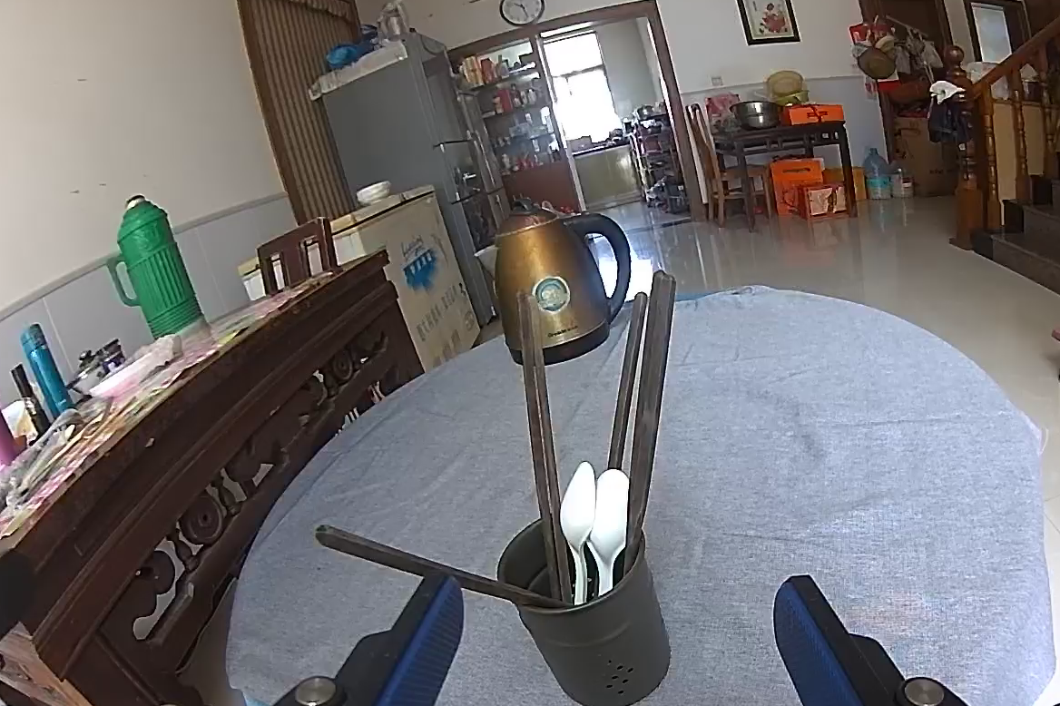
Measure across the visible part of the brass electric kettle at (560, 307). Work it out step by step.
Real size ≈ 21.9 cm
Opposite edges: (559, 362), (564, 215)
Size in the image = √((564 − 559)² + (362 − 215)²) = 147 px
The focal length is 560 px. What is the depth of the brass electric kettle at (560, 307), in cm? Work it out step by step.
Distance = focal length × real size ÷ size in the image = 560 × 21.9 ÷ 147 = 83.4 cm
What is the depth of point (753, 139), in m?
3.634
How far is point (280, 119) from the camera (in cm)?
215.2
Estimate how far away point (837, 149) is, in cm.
387.9
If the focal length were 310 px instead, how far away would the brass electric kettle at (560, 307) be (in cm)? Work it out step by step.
Distance = focal length × real size ÷ size in the image = 310 × 21.9 ÷ 147 = 46.2 cm
